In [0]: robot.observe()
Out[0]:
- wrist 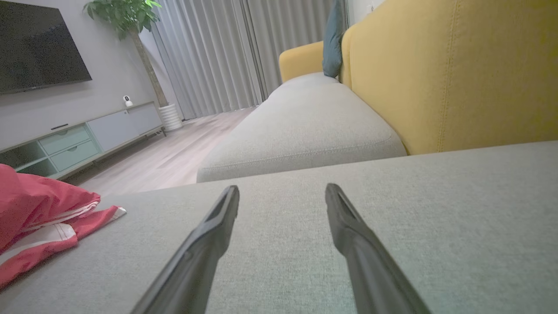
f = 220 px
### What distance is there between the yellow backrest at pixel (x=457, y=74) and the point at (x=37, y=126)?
293 centimeters.

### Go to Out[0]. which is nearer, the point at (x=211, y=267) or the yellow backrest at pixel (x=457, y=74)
The point at (x=211, y=267).

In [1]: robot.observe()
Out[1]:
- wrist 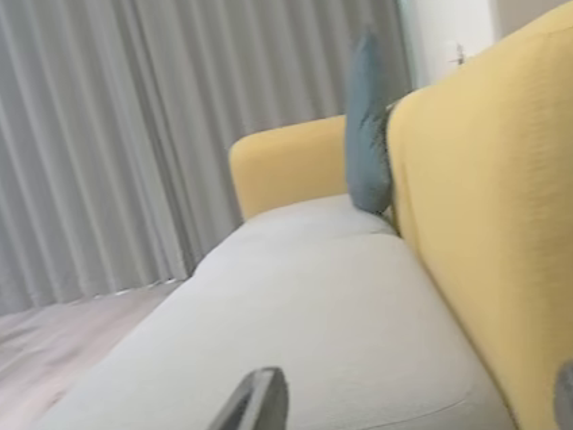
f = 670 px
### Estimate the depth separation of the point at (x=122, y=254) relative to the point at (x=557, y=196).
346 centimeters.

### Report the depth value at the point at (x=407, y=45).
370 centimeters.

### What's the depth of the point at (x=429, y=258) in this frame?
128 centimeters.

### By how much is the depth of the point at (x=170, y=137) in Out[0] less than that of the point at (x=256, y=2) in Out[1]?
89 centimeters.

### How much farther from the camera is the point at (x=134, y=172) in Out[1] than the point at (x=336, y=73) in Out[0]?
226 centimeters.

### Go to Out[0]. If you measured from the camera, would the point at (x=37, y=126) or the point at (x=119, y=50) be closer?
The point at (x=37, y=126).

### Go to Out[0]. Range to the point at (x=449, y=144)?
41 centimeters.

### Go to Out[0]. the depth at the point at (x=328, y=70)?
169 centimeters.

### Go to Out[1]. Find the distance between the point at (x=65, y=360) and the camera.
261 centimeters.

